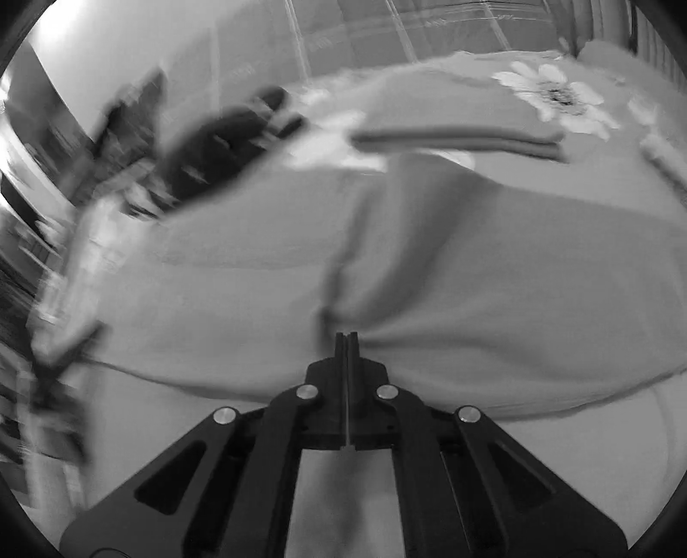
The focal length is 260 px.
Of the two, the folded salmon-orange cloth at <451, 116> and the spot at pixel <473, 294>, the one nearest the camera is the spot at pixel <473, 294>.
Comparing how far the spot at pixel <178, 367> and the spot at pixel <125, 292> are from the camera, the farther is the spot at pixel <125, 292>.
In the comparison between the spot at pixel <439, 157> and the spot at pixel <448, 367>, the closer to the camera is the spot at pixel <448, 367>.
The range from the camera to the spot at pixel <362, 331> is 12.9cm.
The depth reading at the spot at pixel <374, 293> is 13.1cm.
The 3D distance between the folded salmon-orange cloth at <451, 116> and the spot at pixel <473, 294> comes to 16.5cm.
